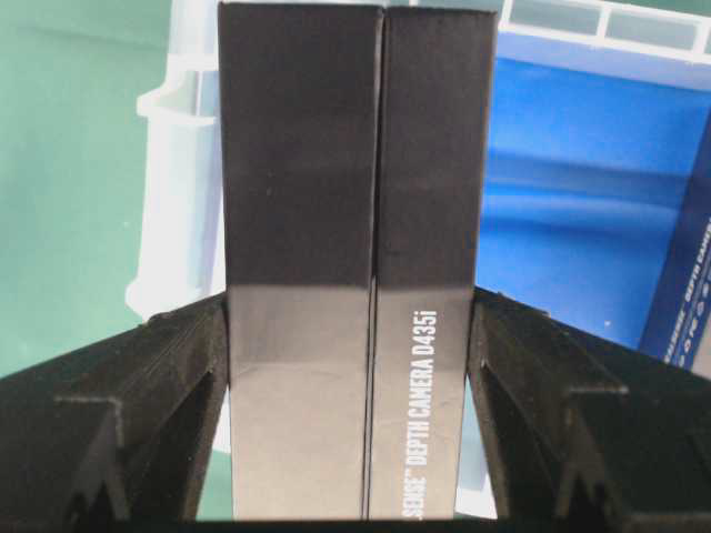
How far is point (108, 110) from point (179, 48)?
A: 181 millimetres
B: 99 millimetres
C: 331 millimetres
A
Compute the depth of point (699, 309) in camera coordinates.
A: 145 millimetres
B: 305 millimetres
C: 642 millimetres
B
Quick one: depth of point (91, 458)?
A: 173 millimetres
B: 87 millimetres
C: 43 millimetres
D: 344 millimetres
B
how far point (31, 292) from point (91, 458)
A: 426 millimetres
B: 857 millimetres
A
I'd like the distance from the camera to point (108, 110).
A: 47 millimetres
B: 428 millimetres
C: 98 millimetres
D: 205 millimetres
B
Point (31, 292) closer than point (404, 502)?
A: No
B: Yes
A
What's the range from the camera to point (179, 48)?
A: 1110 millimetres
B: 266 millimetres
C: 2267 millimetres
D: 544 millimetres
B
